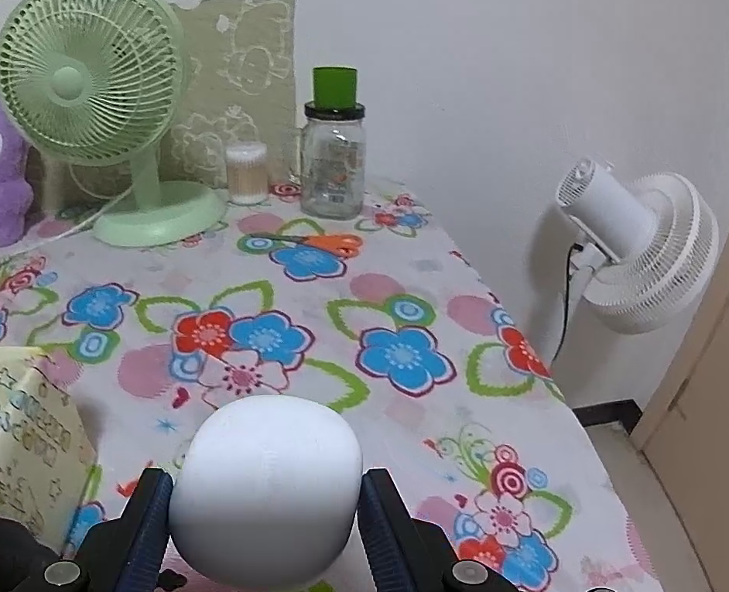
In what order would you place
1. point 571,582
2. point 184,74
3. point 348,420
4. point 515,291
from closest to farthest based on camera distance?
1. point 571,582
2. point 348,420
3. point 184,74
4. point 515,291

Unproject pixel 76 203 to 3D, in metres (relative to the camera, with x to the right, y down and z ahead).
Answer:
(-0.423, -0.153, 0.617)

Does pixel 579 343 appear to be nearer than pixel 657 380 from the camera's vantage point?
Yes

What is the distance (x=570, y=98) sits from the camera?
72.3 centimetres

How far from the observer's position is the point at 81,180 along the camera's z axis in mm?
605

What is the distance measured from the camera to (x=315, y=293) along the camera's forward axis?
0.45 metres

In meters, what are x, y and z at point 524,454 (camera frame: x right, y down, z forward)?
(0.116, 0.106, 0.311)

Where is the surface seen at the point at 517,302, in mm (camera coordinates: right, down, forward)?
(312, 6, 939)

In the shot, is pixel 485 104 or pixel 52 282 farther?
pixel 485 104

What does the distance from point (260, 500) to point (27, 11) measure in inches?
19.49

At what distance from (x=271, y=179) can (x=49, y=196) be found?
0.34m

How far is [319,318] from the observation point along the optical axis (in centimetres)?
41.6

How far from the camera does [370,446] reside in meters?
0.30

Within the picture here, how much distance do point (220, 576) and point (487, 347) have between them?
34.4 centimetres

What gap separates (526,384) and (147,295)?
14.01 inches

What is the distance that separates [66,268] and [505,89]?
2.229 feet

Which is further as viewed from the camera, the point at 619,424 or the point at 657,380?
the point at 619,424

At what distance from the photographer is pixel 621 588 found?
8.85 inches

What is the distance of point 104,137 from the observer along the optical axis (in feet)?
1.34

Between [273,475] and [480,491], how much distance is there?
8.58 inches

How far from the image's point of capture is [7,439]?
165 mm

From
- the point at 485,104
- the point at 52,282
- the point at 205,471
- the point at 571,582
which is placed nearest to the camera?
the point at 205,471

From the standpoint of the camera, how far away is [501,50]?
25.93 inches
